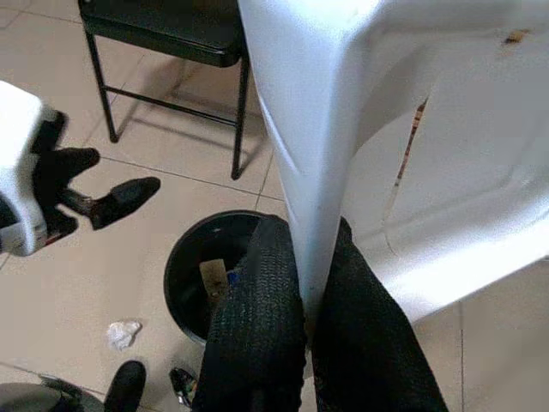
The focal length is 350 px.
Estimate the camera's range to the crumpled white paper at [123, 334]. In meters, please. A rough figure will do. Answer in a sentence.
That's 0.76 m.
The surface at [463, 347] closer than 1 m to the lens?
Yes
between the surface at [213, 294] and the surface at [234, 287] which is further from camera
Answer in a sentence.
The surface at [213, 294] sits farther back.
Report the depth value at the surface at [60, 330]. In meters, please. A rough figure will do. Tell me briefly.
0.79 m.
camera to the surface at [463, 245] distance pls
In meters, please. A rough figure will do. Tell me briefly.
Maybe 0.27 m.
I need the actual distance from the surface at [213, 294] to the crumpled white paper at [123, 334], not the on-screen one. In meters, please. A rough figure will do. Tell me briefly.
0.23 m or so.
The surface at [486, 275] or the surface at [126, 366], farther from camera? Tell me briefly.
Looks like the surface at [126, 366].
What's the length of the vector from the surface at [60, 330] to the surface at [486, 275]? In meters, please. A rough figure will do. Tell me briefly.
About 0.86 m apart.
